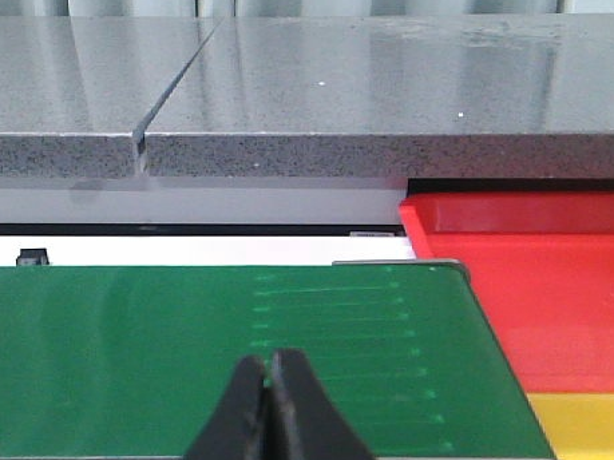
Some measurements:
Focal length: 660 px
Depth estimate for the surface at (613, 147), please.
53.0cm

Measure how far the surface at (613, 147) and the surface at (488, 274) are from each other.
13.9cm

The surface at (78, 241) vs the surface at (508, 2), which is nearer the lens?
the surface at (78, 241)

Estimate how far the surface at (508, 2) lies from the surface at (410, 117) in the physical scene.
68.3cm

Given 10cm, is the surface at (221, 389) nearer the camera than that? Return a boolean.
false

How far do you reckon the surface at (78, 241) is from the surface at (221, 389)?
32.2cm

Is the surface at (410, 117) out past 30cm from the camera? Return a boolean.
true

